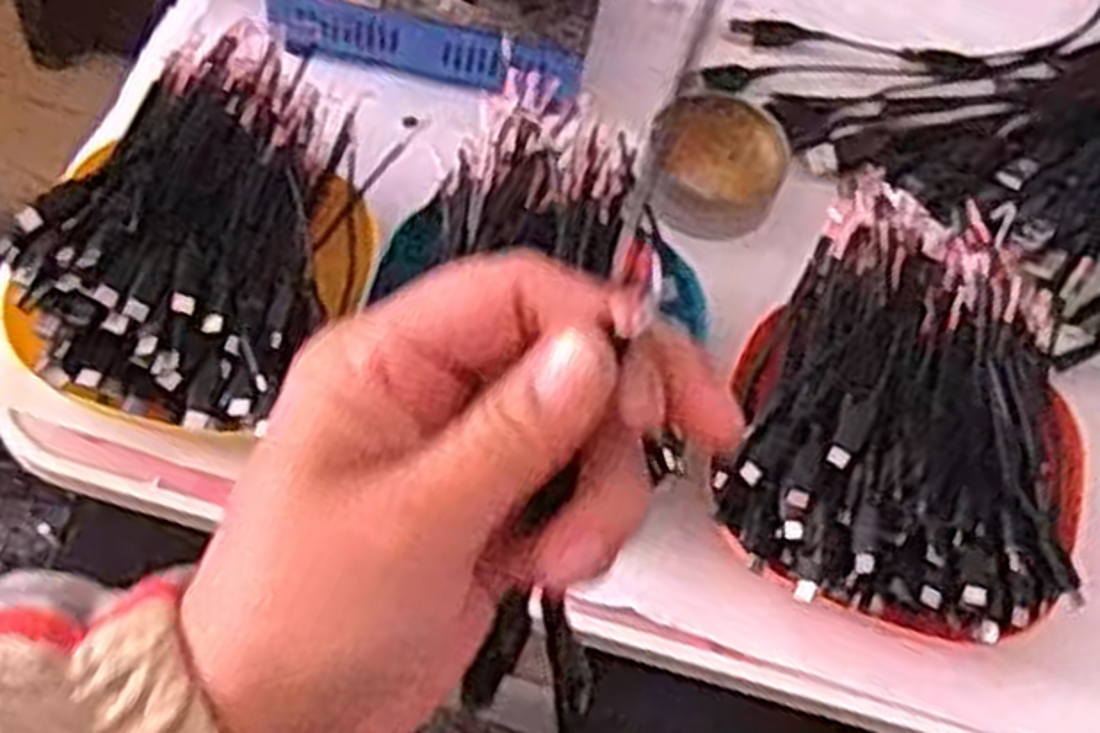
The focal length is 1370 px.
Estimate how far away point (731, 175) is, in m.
0.62
